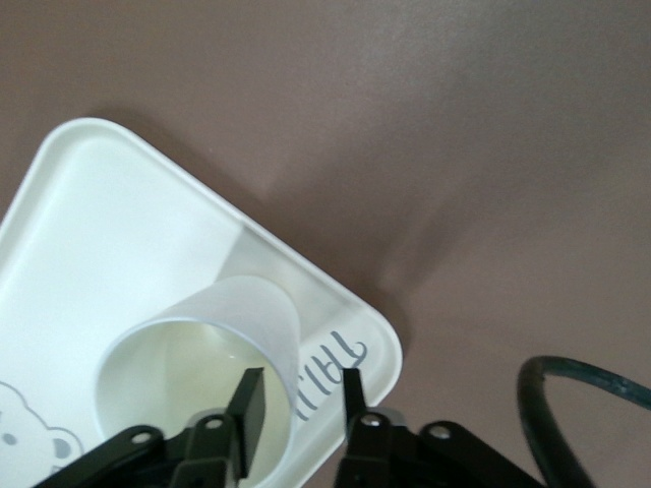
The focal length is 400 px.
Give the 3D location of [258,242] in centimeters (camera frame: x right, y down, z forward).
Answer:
(-3.6, -0.2, 20.8)

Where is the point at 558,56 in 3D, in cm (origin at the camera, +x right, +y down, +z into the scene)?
(10.7, -8.8, 18.1)

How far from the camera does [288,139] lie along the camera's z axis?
0.200m

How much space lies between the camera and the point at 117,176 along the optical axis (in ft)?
0.674

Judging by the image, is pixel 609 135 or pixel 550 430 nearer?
pixel 550 430

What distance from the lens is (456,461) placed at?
0.096 m

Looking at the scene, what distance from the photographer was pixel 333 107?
195mm

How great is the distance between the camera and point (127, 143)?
202mm

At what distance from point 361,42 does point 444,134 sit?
0.059 metres

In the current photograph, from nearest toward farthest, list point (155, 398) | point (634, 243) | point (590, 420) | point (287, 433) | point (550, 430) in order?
point (550, 430) → point (287, 433) → point (155, 398) → point (634, 243) → point (590, 420)

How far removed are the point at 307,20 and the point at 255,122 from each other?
0.054m

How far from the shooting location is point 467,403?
22.6cm

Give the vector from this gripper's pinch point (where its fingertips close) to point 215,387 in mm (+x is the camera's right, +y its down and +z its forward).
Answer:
(-50, 17, 46)

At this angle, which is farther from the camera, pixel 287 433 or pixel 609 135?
pixel 609 135

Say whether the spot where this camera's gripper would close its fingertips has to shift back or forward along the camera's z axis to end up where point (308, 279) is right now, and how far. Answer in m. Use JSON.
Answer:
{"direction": "forward", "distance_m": 0.047}

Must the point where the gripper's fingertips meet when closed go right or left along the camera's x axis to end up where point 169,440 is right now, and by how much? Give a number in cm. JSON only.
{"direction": "left", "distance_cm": 3.6}

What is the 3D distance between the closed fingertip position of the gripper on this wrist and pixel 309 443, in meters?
0.089

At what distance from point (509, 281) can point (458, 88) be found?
0.102 m

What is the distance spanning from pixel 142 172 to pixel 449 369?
0.651 ft

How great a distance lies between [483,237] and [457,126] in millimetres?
58

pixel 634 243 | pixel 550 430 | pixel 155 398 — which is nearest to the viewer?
pixel 550 430

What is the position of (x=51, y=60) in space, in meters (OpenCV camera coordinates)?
(-0.142, -0.095, 0.200)

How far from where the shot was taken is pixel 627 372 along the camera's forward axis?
21.4 centimetres

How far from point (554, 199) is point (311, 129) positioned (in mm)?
127

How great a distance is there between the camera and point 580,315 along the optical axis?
20.9 centimetres

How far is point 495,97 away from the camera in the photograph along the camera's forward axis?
188 mm
